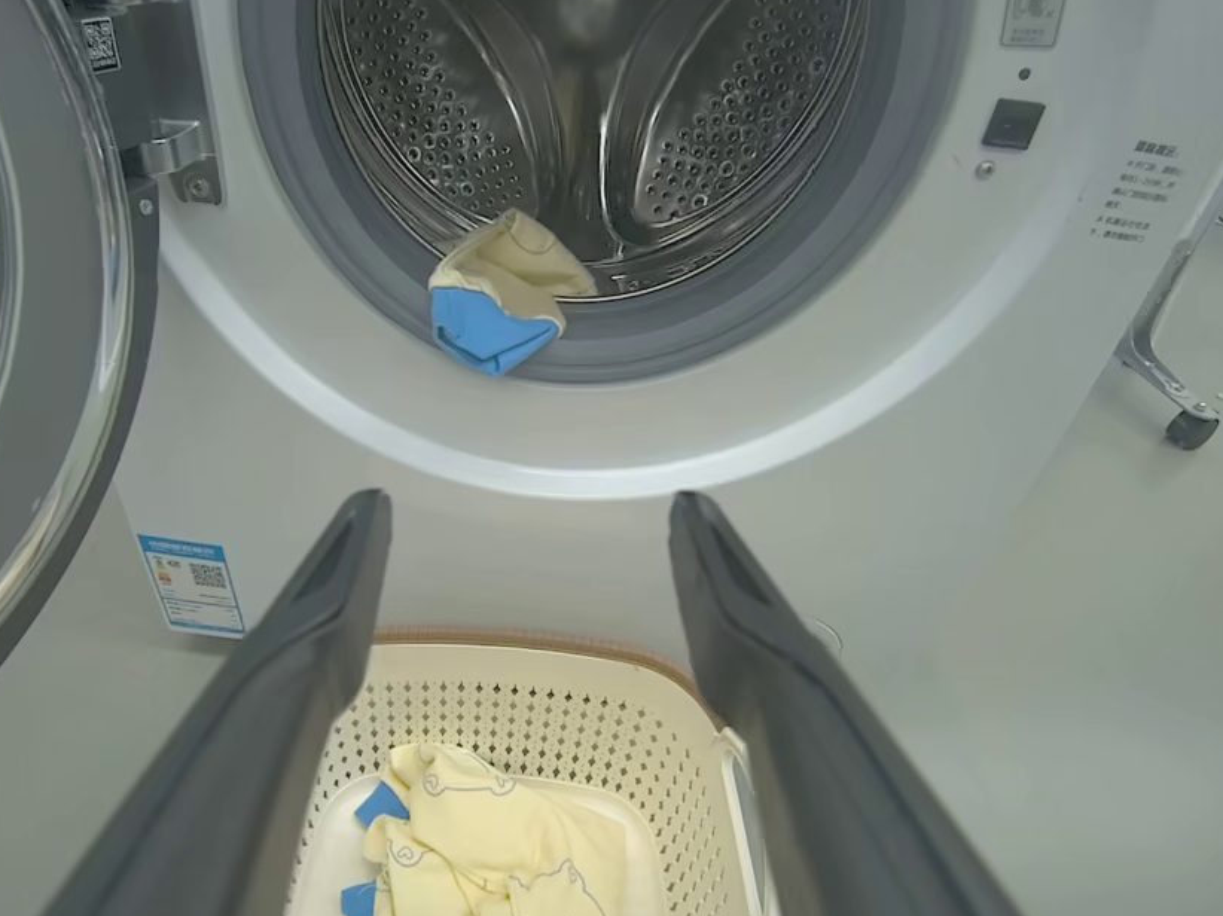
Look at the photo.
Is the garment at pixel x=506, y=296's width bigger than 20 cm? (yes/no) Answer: No
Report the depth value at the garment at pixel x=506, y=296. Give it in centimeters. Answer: 41.6 cm
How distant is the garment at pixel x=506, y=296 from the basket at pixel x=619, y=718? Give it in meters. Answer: 0.293 m
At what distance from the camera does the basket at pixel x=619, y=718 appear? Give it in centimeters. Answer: 49.0 cm
